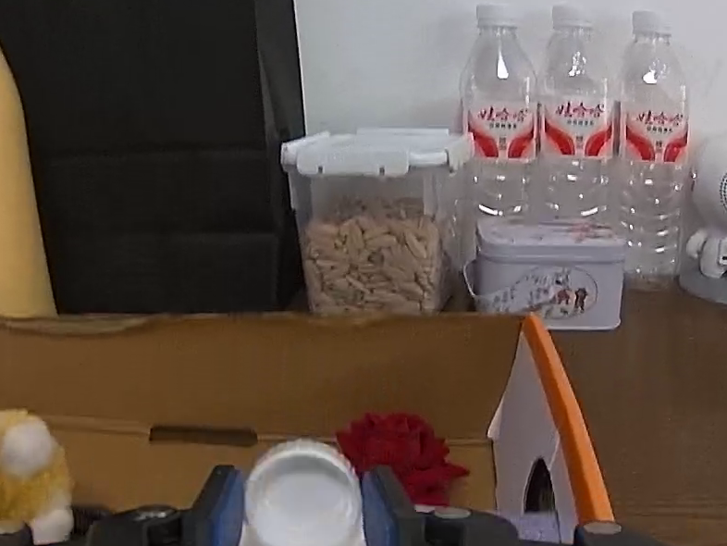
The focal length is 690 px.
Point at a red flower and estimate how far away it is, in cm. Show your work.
Pixel: (401, 442)
Endpoints: (355, 421), (448, 487)
Apparent size = √((448 − 355)² + (487 − 421)²) = 114 px
Physical size ≈ 4.9 cm
Distance from the camera = focal length × physical size / apparent size = 690 × 4.9 / 114 = 29.7 cm
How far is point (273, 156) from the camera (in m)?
0.484
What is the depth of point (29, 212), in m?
0.467
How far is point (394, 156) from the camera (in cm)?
42.9
